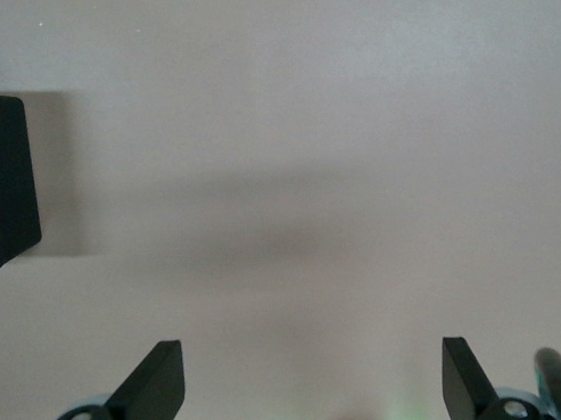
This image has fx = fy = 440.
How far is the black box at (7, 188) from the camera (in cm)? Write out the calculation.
Actual span: about 22.3 cm
Edge pixels: (7, 97), (7, 260)
Apparent span = 260 - 97 = 163 px
Distance = focal length * actual span / apparent span = 440 * 22.3 / 163 = 60.2 cm
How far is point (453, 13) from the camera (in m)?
0.60
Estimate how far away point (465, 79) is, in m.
0.62
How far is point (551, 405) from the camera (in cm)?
12.6
